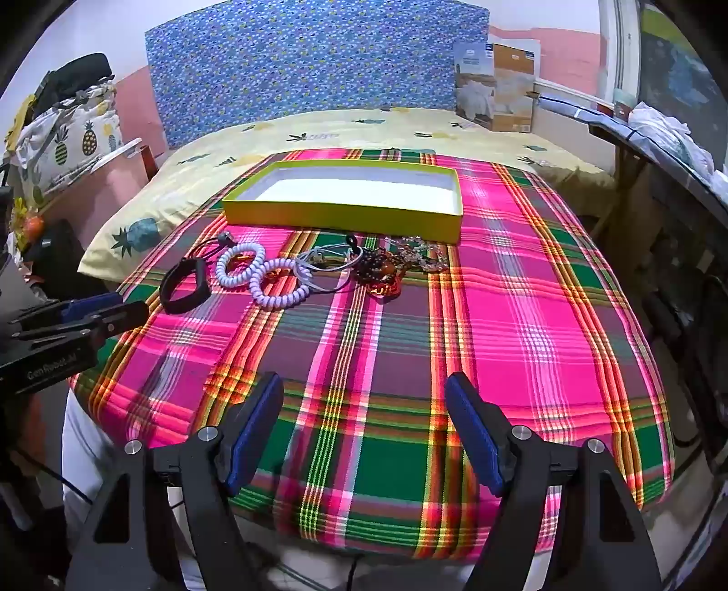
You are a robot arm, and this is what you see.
The depth of the point at x=351, y=114 is 122.1 cm.
The photo places the point at x=271, y=197 at a depth of 36.5 cm.
The straight-line distance between the point at x=521, y=162 and the point at x=209, y=182 is 96.9 cm.
The z-distance from the camera to the point at x=402, y=355 is 18.3 cm.
Looking through the camera, the point at x=209, y=182 is about 62.5 cm away.
